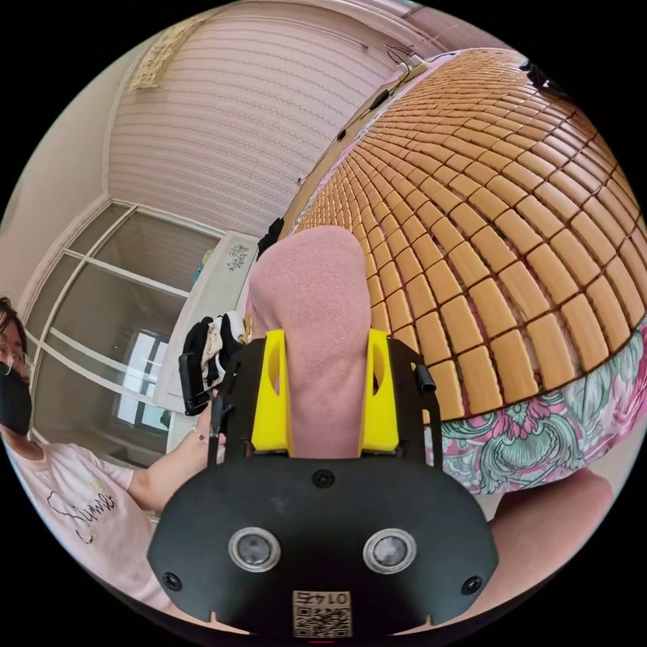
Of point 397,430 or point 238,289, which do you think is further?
point 238,289

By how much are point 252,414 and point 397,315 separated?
0.154 metres

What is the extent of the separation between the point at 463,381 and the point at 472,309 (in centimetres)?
5.2

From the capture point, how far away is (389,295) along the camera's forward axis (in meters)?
0.193

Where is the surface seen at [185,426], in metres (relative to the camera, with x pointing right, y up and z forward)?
(-1.076, -0.728, 1.116)

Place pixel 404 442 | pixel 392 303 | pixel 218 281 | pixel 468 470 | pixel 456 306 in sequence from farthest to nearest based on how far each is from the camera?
1. pixel 218 281
2. pixel 392 303
3. pixel 456 306
4. pixel 468 470
5. pixel 404 442

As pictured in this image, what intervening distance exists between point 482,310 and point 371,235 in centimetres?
19.8

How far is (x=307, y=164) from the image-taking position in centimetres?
134.9

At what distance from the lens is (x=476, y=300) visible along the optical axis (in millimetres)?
110

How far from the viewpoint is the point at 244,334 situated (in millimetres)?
922

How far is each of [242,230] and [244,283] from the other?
747 millimetres

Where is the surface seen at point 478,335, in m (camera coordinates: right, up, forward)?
(0.104, -0.002, 0.103)

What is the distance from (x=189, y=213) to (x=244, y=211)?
683mm

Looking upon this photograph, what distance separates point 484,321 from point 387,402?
0.095 m

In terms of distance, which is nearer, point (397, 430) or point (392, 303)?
point (397, 430)

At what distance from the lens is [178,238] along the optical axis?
1.714 m

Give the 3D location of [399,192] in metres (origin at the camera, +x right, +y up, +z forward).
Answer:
(0.107, 0.199, 0.216)

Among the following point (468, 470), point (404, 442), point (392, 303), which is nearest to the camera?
point (404, 442)

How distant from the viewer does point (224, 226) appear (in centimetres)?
181.0

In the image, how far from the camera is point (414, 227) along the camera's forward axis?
0.180 m

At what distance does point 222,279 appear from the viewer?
1.611 m

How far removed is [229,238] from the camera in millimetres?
1808

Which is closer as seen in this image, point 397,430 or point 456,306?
point 397,430
